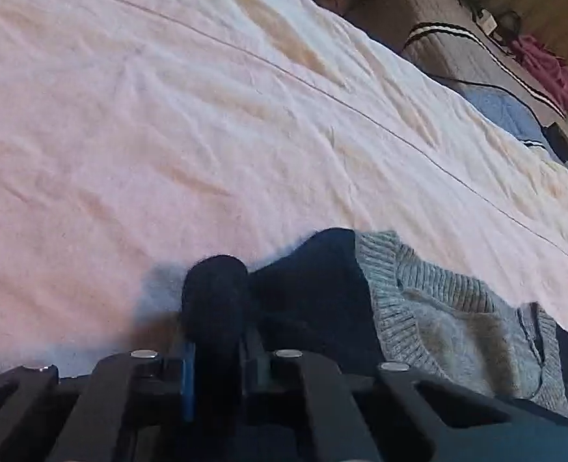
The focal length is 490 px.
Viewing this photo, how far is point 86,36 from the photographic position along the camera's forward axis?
20.3cm

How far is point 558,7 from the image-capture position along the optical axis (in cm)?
108.1

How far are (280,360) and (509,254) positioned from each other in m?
0.281

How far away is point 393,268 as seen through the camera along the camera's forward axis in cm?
23.0

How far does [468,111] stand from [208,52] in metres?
0.307

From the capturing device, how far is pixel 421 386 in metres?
0.091

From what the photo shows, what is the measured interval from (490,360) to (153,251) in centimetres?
18.7

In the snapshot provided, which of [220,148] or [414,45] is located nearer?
[220,148]

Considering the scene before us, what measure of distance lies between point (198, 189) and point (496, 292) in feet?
0.668

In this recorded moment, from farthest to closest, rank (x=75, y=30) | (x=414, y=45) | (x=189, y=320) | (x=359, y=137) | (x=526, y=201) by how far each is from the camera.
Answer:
(x=414, y=45) → (x=526, y=201) → (x=359, y=137) → (x=75, y=30) → (x=189, y=320)

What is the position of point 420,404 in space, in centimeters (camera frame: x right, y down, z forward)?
(2.5, 3.1, 8.2)

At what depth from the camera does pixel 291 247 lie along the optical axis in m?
0.207

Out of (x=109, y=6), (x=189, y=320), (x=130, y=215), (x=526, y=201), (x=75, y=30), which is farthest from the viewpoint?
(x=526, y=201)

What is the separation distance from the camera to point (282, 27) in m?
0.313

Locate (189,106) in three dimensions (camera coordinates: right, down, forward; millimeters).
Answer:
(-43, -57, 216)

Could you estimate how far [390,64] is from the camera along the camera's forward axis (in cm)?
39.3

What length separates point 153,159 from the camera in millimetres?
187

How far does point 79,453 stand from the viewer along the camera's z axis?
62 mm

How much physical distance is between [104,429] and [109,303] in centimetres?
8.1

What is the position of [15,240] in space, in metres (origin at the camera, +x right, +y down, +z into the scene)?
(-0.083, 0.004, 0.135)

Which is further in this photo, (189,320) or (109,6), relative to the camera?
(109,6)

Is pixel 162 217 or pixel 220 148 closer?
pixel 162 217

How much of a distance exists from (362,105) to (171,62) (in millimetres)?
136
